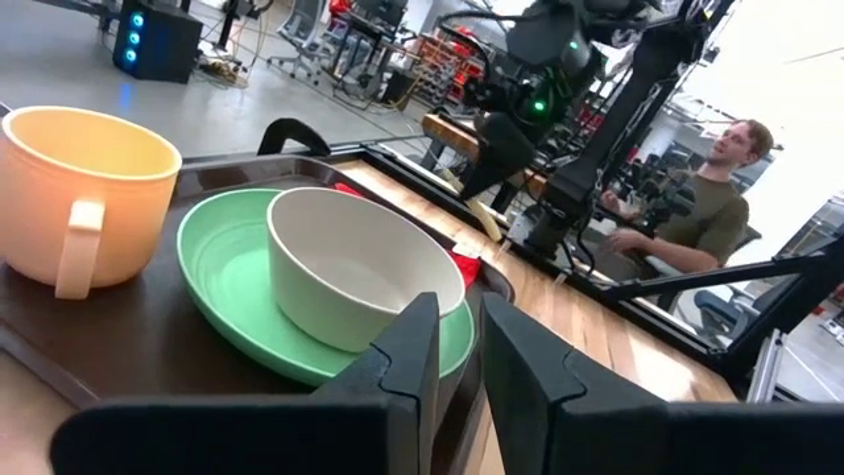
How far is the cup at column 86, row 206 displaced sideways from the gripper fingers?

left by 7.3 in

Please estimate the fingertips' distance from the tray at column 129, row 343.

9.4 in

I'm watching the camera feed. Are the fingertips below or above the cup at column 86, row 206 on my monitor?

below

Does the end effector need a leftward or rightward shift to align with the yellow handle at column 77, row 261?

left

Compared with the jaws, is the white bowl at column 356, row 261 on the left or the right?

left

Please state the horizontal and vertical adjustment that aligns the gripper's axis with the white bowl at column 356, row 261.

left by 3.0 in, then down by 4.2 in

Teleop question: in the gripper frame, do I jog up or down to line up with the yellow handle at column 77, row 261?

down

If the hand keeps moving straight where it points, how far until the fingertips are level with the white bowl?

11.4 in

